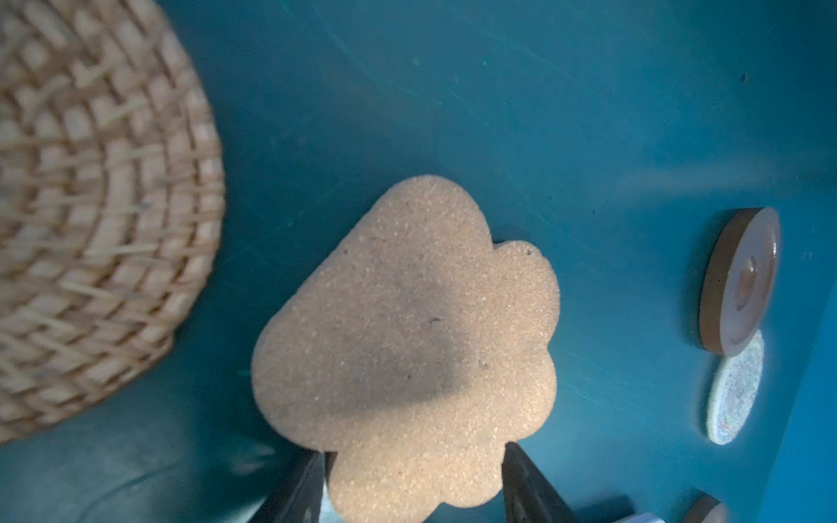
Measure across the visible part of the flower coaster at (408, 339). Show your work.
Real size ≈ 9.6 cm
Opposite edges: (332, 463), (530, 244)
Apparent size = sqrt((530 - 332)^2 + (463 - 244)^2) = 295 px
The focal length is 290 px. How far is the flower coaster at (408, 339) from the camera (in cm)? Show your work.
Depth = focal length * real size / apparent size = 290 * 9.6 / 295 = 9.4 cm
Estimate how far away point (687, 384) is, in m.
0.225
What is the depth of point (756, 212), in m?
0.204
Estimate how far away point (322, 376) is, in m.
0.083
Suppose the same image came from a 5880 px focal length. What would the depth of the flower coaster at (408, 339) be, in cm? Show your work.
Depth = focal length * real size / apparent size = 5880 * 9.6 / 295 = 191.3 cm
